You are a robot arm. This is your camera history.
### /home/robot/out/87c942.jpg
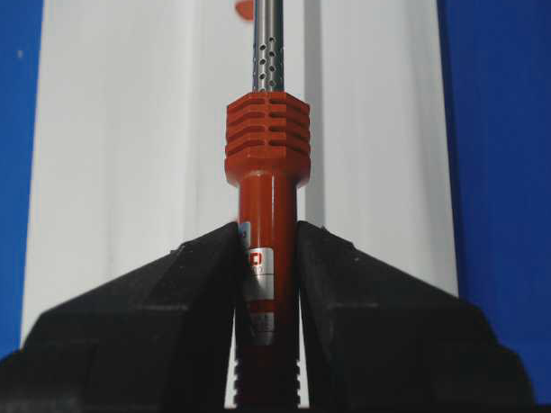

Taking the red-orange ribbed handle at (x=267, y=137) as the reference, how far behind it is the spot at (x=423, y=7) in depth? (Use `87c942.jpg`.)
0.200 m
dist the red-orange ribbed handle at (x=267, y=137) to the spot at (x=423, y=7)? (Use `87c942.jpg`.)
0.242 m
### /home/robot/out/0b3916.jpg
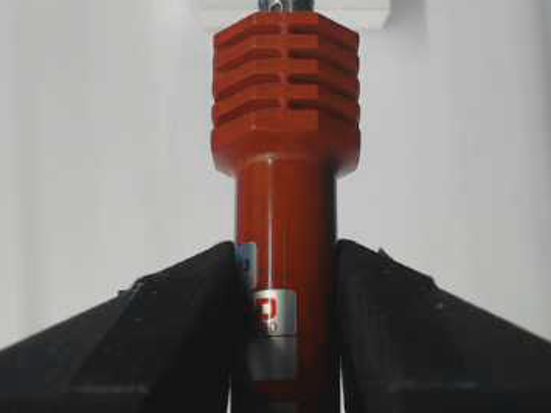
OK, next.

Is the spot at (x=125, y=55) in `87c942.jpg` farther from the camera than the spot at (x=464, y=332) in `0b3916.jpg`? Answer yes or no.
yes
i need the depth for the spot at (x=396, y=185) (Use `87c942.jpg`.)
0.327 m
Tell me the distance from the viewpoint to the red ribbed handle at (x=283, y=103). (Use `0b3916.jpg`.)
0.156 m
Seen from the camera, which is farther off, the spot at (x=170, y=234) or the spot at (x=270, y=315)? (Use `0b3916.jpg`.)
the spot at (x=170, y=234)
